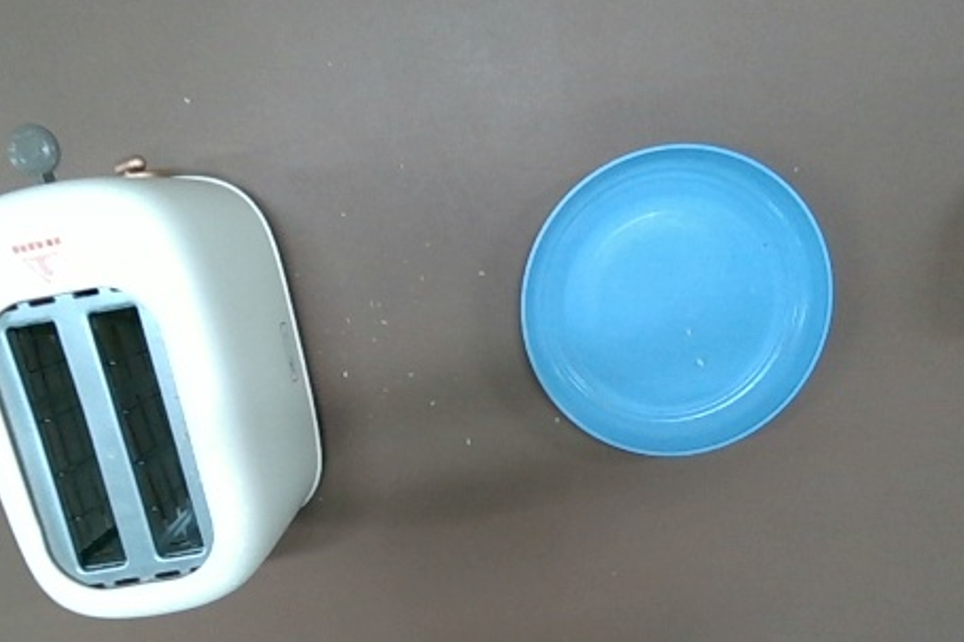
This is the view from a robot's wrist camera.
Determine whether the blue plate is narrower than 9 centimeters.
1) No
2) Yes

1)

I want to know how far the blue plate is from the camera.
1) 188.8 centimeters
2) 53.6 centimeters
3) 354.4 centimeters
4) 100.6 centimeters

2)

